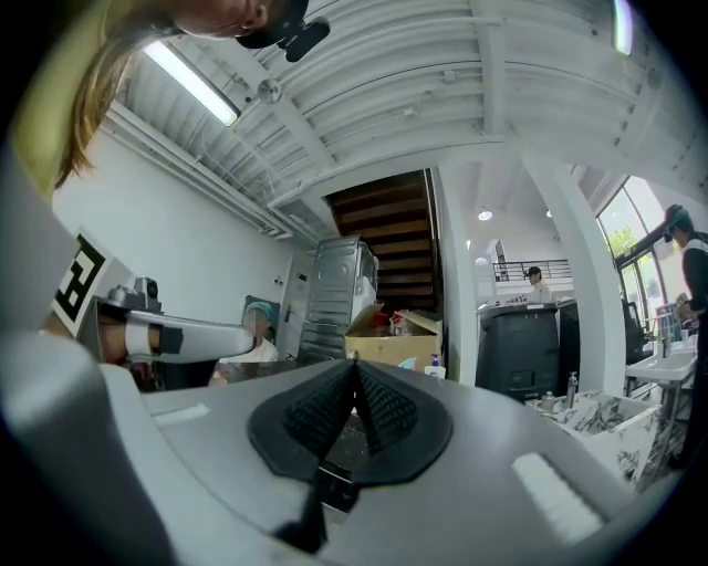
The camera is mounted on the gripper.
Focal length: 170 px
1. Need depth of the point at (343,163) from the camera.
1650 millimeters
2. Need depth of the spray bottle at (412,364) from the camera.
525 millimeters
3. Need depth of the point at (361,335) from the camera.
1113 millimeters
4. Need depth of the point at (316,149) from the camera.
1436 millimeters
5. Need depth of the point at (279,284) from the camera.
3011 millimeters
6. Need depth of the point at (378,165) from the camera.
1466 millimeters
